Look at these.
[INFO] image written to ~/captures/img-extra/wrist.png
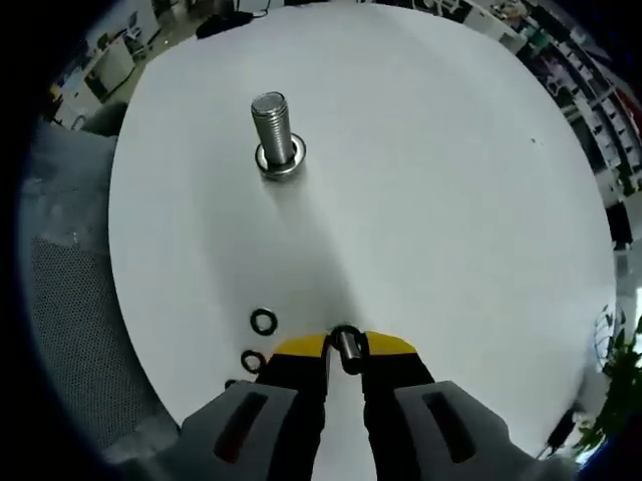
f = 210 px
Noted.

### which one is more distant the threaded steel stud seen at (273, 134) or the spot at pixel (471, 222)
the spot at pixel (471, 222)

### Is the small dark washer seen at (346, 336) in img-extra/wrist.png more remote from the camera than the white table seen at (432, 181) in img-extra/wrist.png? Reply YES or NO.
NO

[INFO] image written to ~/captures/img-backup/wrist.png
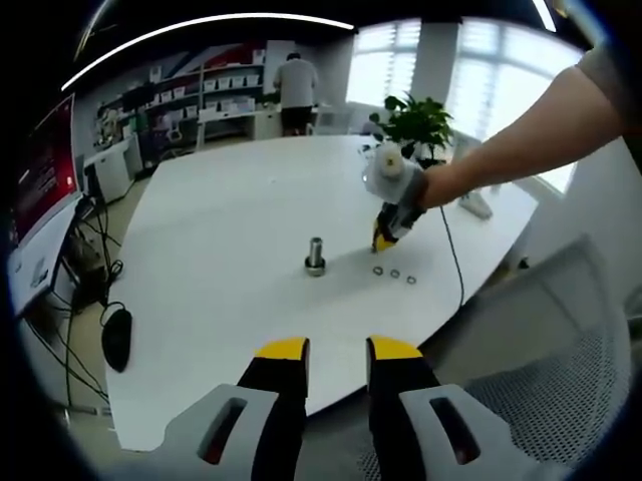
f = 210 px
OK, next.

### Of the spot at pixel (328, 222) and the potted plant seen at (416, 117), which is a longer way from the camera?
the potted plant seen at (416, 117)

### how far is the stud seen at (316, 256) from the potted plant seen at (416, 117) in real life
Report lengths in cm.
84cm

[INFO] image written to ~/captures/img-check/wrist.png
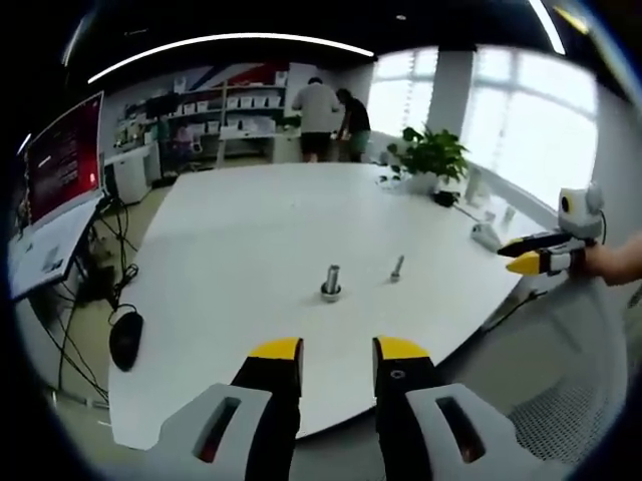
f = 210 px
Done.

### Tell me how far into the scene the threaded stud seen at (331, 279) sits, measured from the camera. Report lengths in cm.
34cm

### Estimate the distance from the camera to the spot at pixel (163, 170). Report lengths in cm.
277cm

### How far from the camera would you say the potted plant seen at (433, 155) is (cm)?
84cm

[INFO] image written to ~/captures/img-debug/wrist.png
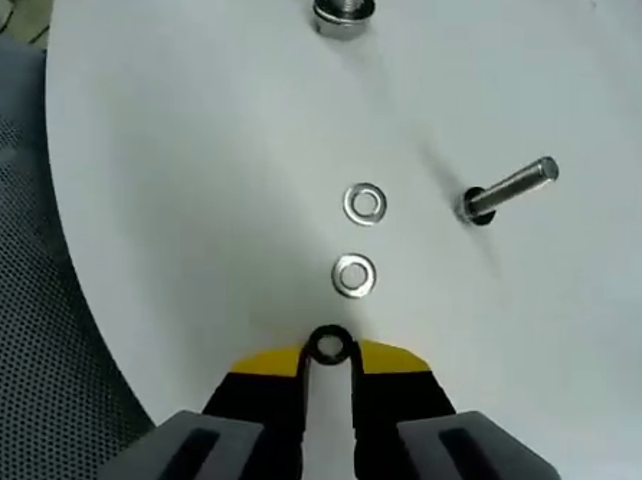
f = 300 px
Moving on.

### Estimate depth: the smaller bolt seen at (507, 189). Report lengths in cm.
10cm

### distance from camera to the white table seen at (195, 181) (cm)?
13cm

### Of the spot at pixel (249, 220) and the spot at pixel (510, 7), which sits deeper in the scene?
the spot at pixel (510, 7)

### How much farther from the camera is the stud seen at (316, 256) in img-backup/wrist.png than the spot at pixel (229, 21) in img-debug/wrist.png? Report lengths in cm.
19cm

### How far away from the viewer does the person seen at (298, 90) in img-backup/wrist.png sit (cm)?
209cm

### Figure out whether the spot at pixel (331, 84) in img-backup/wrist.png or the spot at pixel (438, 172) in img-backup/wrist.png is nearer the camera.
the spot at pixel (438, 172) in img-backup/wrist.png

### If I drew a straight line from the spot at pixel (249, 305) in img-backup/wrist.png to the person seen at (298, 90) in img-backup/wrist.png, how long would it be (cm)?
270cm

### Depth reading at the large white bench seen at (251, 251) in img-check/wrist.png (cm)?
45cm

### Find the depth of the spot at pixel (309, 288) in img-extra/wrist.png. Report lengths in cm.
14cm

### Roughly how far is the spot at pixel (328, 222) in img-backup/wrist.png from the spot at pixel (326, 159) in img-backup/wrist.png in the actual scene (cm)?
46cm

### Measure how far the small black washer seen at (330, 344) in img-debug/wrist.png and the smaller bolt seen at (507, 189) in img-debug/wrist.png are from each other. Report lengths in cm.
10cm

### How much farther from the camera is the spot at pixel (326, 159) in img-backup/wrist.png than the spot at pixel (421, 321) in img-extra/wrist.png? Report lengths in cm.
69cm

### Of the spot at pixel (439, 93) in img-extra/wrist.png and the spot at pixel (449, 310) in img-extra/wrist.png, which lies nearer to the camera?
the spot at pixel (449, 310) in img-extra/wrist.png

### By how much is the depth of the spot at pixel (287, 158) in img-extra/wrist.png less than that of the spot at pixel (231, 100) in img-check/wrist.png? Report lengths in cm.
346cm

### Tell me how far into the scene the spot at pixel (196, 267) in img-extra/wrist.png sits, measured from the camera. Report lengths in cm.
13cm

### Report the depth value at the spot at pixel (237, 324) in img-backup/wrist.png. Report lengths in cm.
27cm

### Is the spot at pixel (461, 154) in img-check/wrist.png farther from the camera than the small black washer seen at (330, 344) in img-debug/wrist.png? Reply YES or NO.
YES

